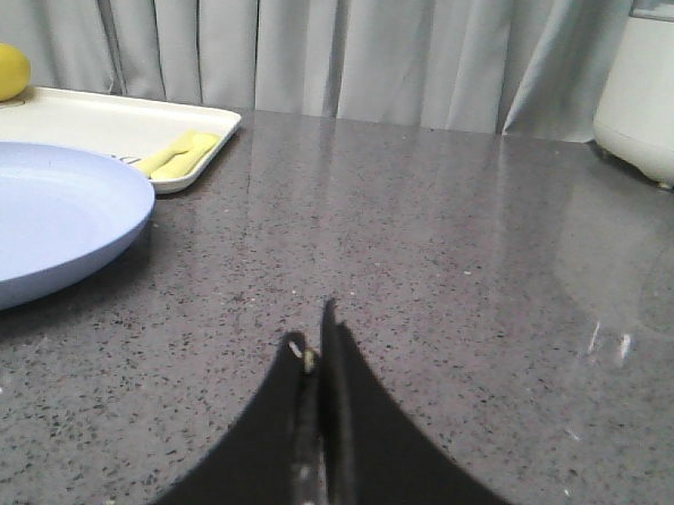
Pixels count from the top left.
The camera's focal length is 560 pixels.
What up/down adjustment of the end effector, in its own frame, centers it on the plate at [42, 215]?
58 mm down.

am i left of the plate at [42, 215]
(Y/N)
N.

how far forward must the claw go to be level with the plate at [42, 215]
253 mm.

